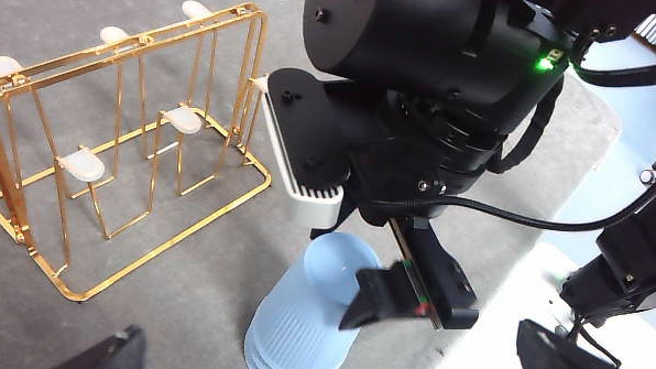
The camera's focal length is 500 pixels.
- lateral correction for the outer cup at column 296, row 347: left
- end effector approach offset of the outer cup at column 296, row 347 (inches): 8
